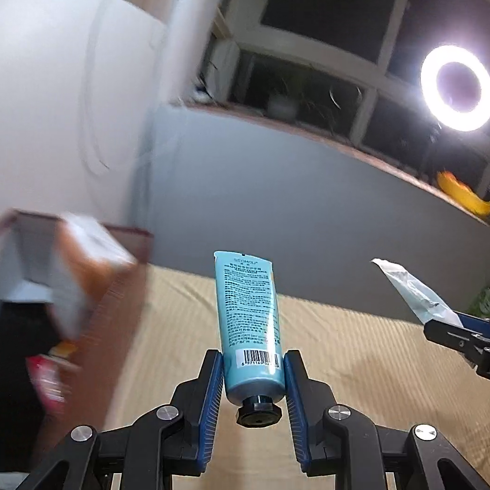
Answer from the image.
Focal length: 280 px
Query: If the light blue tube and the white packet seen at (413,291) were towed in a line straight toward the camera, would the white packet seen at (413,291) be in front?
Result: No
Query: If you crop this photo from the bottom edge upward, is the light blue tube the last of the two to be cut away, compared with the black cap seen at (259,410)?
Result: Yes
Query: After a quarter turn clockwise of the image, which of the white packet seen at (413,291) or the black cap seen at (259,410) lies closer to the right edge?
Result: The white packet
Query: If someone named the wrong side of the light blue tube for the white packet seen at (413,291) from the camera's view, which side would a correction say: left or right?
Result: Right
Query: To start with the leftmost of the two items in the image, which should the arm pick up, the light blue tube or the white packet seen at (413,291)?
Result: The light blue tube
